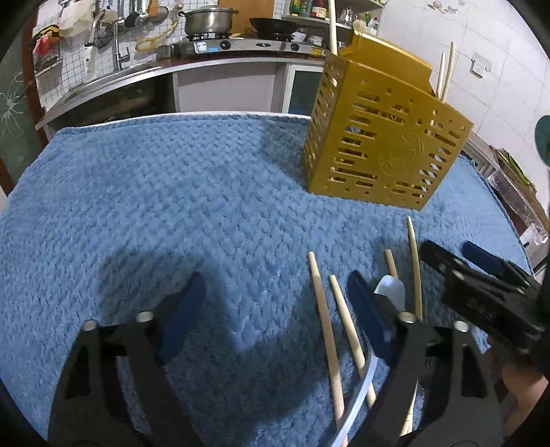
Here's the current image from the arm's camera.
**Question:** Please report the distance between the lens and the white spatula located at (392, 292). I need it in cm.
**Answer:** approximately 13.4 cm

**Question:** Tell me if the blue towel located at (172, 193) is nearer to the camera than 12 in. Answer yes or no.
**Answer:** yes

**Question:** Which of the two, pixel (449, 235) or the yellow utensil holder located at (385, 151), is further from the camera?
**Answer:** pixel (449, 235)

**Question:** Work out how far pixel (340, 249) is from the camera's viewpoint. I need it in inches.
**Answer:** approximately 6.5 in

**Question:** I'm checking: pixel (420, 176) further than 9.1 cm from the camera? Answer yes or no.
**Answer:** yes

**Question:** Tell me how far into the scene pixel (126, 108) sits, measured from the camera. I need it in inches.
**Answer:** approximately 24.9 in

